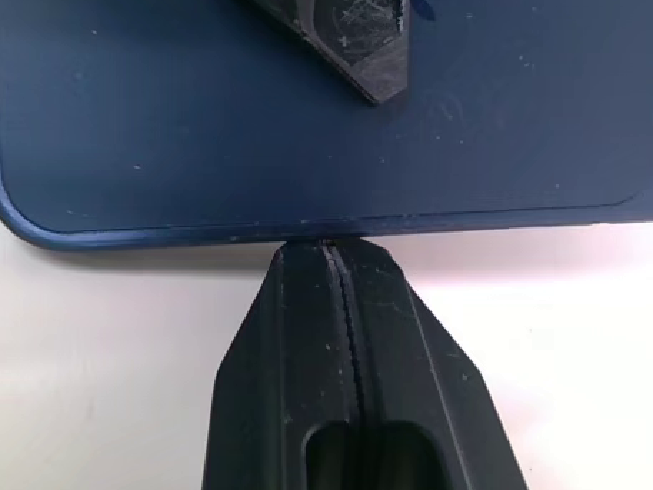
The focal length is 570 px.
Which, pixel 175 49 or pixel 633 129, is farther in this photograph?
pixel 633 129

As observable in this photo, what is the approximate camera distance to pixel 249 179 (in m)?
0.086

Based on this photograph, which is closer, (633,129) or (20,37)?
(20,37)

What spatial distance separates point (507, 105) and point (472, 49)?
1.2cm

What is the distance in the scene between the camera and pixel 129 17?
0.078 meters

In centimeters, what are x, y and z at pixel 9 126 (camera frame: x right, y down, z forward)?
(-4.7, -1.7, 7.8)

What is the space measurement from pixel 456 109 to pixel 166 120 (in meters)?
0.049

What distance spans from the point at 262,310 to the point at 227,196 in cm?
2.1

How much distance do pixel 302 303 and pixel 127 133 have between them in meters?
0.036

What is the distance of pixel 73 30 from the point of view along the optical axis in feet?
0.251

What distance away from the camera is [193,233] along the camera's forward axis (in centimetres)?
8.5

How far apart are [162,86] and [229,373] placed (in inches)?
1.70

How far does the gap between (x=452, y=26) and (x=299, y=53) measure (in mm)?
29

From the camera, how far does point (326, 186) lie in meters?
0.095

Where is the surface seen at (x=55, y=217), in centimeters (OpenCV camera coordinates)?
(-4.1, -0.4, 8.2)

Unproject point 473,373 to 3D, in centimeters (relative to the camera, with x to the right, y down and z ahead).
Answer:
(1.7, 1.5, 6.9)

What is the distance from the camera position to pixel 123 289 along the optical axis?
100 mm

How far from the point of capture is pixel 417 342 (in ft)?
0.223

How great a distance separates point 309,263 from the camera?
81 millimetres

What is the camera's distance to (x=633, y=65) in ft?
0.376

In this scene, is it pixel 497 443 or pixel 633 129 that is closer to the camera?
pixel 497 443
